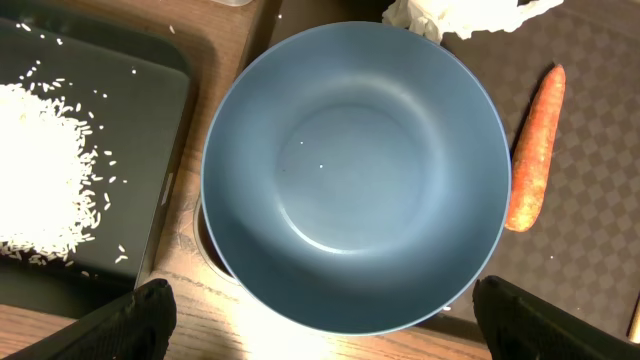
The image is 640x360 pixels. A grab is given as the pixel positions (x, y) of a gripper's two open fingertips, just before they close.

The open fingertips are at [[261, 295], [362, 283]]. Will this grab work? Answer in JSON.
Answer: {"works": false, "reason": "slips"}

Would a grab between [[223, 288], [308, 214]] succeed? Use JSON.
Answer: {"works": true}

